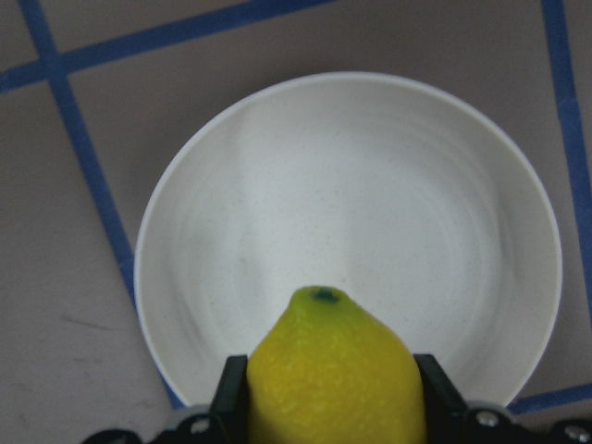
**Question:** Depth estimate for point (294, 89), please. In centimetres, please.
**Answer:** About 18.5 centimetres from the camera.

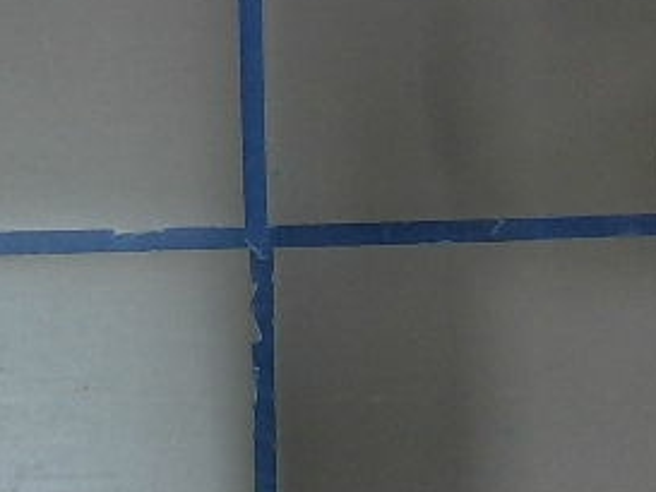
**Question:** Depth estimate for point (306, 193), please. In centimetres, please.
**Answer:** About 48.6 centimetres from the camera.

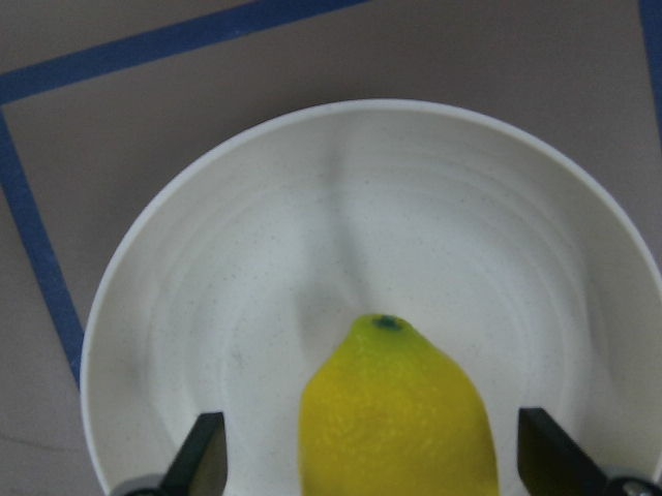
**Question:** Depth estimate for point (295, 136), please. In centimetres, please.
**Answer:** About 15.3 centimetres from the camera.

